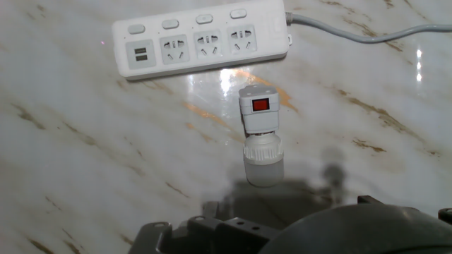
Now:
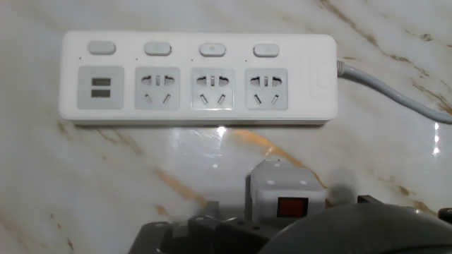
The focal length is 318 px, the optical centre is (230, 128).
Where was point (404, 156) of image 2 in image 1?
[340, 69]
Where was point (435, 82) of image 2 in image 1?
[359, 16]
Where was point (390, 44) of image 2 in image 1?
out of view
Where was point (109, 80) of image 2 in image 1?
[144, 48]
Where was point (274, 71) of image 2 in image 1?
[245, 26]
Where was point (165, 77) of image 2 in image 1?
[178, 41]
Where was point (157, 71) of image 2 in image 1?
[172, 38]
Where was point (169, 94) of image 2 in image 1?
[182, 52]
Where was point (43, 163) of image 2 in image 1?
[113, 107]
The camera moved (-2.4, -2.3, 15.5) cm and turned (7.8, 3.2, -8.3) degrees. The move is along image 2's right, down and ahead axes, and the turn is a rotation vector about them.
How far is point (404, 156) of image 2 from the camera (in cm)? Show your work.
In image 1: (340, 69)
Lens distortion: small
With the camera's turn undone = (340, 69) rotated by (-7.8, -3.2, 8.3) degrees = (323, 128)
Disparity in x = 323 − 404 = -81 px
Pixels from centre = 323 − 230 = 93 px
Depth = (focal length × move right − pixels from centre × move ahead) ÷ disparity = (318 × (-2.4) − 93 × 15.5) ÷ (-81) = (-763.2 − 1441.5) ÷ (-81) = -2204.7 ÷ (-81) = 27.2 cm
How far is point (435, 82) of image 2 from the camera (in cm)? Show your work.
In image 1: (359, 16)
Lens distortion: small
With the camera's turn undone = (359, 16) rotated by (-7.8, -3.2, 8.3) degrees = (346, 82)
Disparity in x = 346 − 435 = -89 px
Pixels from centre = 346 − 230 = 116 px
Depth = (focal length × move right − pixels from centre × move ahead) ÷ disparity = (318 × (-2.4) − 116 × 15.5) ÷ (-89) = (-763.2 − 1798) ÷ (-89) = -2561.2 ÷ (-89) = 28.8 cm
